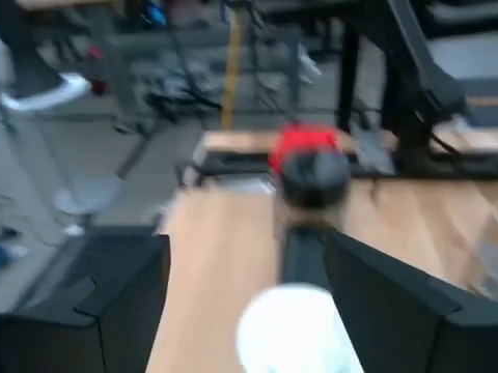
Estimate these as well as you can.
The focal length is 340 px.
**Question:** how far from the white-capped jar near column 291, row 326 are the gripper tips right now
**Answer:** Approx. 36 mm

